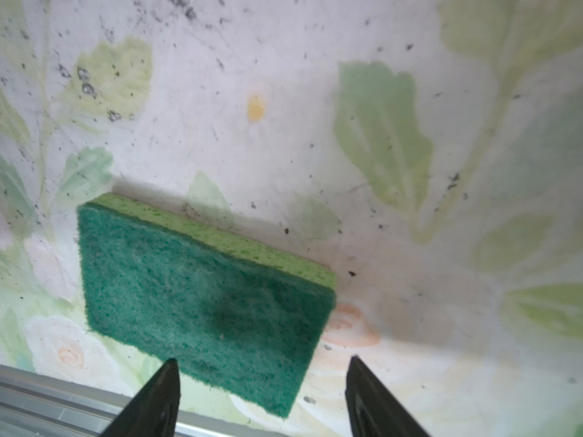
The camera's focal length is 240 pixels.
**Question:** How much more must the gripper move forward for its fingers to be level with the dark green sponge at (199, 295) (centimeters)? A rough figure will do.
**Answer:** Roughly 2 cm ahead of the tips.

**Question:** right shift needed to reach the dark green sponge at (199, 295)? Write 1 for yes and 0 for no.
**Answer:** 0

